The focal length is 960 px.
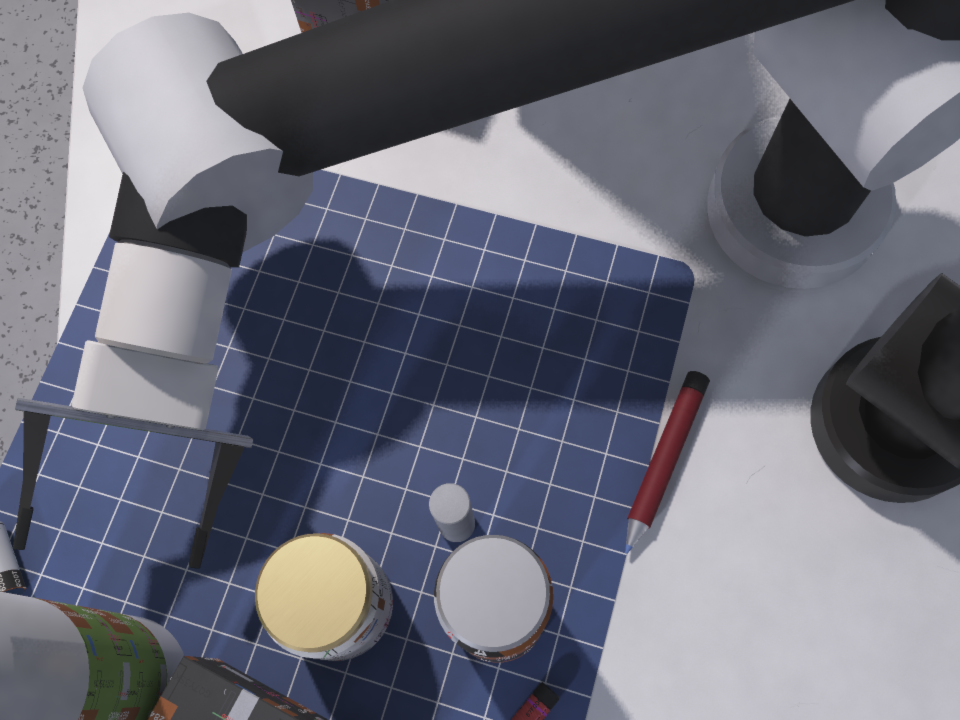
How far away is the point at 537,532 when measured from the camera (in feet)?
2.15

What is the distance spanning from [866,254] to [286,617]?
46.3 cm

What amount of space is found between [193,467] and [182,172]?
0.24 meters

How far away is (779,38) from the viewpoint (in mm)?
546

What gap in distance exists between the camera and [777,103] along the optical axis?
2.486 ft

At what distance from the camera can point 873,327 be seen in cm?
69.5

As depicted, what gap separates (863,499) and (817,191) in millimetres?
212

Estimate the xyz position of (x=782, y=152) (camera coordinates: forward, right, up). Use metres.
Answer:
(0.627, 0.198, 0.136)

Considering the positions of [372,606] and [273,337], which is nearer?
[372,606]

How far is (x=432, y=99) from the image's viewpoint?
0.52 m

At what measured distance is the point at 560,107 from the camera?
2.504 ft

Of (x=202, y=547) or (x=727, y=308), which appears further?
(x=727, y=308)

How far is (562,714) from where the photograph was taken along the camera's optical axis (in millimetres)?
617

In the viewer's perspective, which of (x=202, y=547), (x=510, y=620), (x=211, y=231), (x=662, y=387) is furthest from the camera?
(x=662, y=387)

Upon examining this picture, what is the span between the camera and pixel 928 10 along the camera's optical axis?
19.42 inches

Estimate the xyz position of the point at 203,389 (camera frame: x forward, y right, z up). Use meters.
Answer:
(0.576, -0.166, -0.018)

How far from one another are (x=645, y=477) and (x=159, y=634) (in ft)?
1.10
